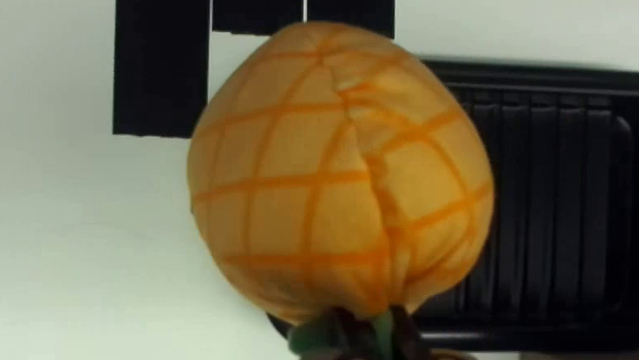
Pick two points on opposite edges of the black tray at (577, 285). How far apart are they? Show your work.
Real size ≈ 14.8 cm
Edge pixels: (554, 349), (569, 69)
Apparent size = √((569 - 554)² + (349 - 69)²) = 280 px
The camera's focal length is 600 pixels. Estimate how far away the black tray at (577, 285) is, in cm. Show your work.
Distance = focal length × real size / apparent size = 600 × 14.8 / 280 = 31.7 cm
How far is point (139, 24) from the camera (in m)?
0.319
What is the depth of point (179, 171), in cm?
32.5
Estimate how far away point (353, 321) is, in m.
0.151
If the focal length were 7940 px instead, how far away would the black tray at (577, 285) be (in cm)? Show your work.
Distance = focal length × real size / apparent size = 7940 × 14.8 / 280 = 419.7 cm
